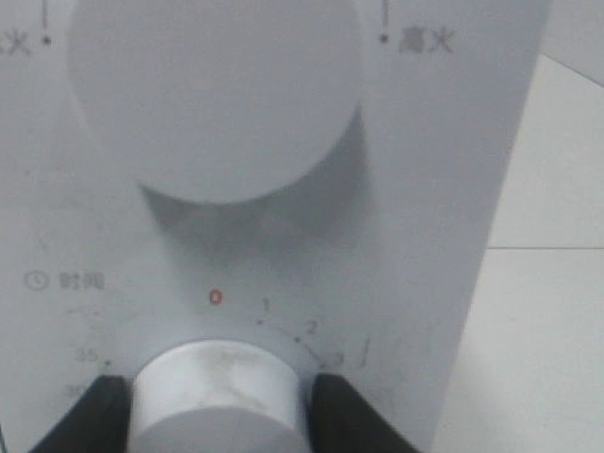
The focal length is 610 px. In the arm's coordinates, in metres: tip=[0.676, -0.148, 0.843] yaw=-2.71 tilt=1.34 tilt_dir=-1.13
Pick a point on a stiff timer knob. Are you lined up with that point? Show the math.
Stiff timer knob: at (210, 437)
Going straight down, the gripper lands at: (214, 419)
Error right in the image ~ -0.001 m
Error up in the image ~ -0.012 m
Image right, in the arm's axes = (cos(yaw), sin(yaw)) = (cos(-2.71), sin(-2.71)) = (-0.908, -0.418)
Image up, in the arm's axes = (-sin(yaw), cos(yaw)) = (0.418, -0.908)
Move = error right * image right + error up * image up = -0.001 * (-0.908, -0.418) + (-0.012) * (0.418, -0.908) = (-0.004, 0.011) m
New position = tip + move = (0.676, -0.148) + (-0.004, 0.011) = (0.672, -0.137) m
Length of the move = sqrt((-0.004)**2 + 0.011**2) = 0.012 m
Lined up (within 0.02 m)? 0.012 < 0.02, so yes
